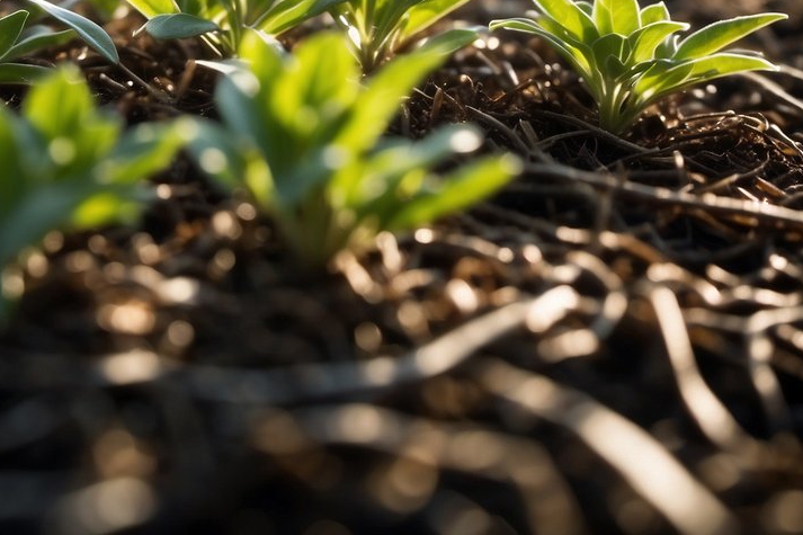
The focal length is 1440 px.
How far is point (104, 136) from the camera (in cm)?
35.9
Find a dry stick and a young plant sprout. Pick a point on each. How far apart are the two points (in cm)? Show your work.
Dry stick: pixel (282, 379), depth ≈ 34.4 cm
Young plant sprout: pixel (336, 148), depth ≈ 36.1 cm
Offset in the image plane ≈ 5.6 cm
Depth offset = 36.1 - 34.4 = 1.7 cm
Total distance = sqrt(offset in the image plane^2 + depth offset^2) = sqrt(5.6^2 + 1.7^2) = 5.9 cm
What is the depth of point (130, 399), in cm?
34.4
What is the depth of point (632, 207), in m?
0.440
